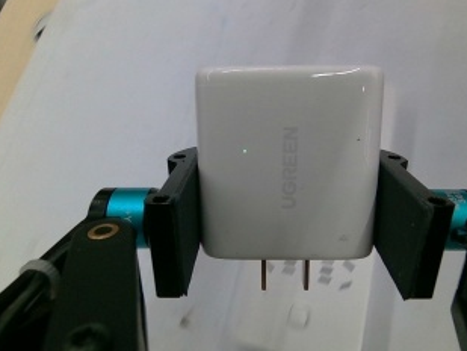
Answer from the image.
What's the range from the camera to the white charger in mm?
86 mm, roughly.

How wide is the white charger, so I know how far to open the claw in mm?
roughly 49 mm

